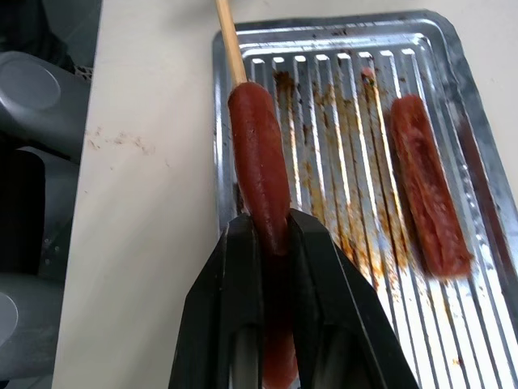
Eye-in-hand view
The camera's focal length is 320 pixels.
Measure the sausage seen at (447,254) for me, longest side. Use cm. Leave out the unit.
9.4

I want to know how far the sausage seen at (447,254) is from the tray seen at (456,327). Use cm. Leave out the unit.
3.5

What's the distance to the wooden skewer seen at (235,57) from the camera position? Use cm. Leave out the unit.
12.5

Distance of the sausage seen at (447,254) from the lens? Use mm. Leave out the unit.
146

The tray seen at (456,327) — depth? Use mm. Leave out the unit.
147

